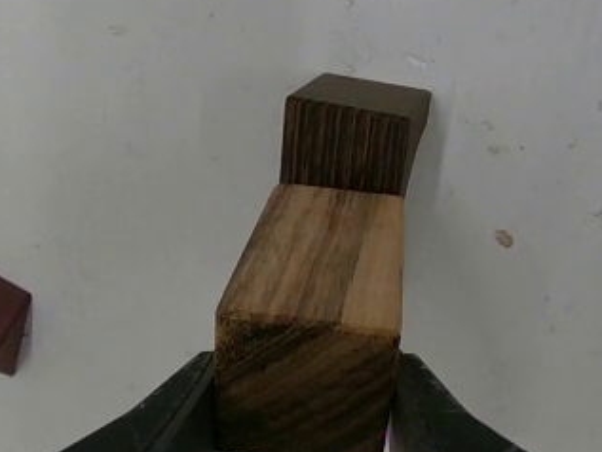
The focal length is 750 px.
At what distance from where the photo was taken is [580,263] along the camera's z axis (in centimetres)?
19.4

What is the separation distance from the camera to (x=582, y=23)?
6.81 inches

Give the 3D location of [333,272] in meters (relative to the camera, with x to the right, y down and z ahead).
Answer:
(0.006, 0.009, 0.135)

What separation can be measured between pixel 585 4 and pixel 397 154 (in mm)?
56

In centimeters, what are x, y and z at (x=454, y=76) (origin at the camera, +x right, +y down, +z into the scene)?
(3.8, -3.7, 18.7)

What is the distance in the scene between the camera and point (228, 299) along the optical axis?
12.5 centimetres

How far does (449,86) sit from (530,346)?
7.7cm

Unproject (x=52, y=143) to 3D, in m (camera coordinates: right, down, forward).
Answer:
(-0.076, -0.025, 0.233)

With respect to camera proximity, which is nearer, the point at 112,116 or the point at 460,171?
the point at 460,171

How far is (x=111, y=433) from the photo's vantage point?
9.9 cm

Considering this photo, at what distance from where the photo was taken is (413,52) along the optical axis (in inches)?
7.40

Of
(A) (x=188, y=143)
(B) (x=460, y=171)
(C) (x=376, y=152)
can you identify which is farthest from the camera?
(A) (x=188, y=143)

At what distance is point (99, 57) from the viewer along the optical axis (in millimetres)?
217

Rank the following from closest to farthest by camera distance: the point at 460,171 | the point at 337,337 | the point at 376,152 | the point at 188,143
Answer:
the point at 337,337 < the point at 376,152 < the point at 460,171 < the point at 188,143

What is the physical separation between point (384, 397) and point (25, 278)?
0.564 ft

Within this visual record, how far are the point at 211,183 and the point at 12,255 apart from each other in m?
0.083

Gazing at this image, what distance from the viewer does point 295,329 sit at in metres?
0.121

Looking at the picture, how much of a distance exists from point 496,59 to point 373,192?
0.046 m

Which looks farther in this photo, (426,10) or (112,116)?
(112,116)

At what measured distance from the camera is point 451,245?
20.3 centimetres

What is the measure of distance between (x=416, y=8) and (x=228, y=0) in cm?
4.9

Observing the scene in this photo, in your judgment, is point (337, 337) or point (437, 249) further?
point (437, 249)

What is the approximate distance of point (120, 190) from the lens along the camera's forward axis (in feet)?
0.759
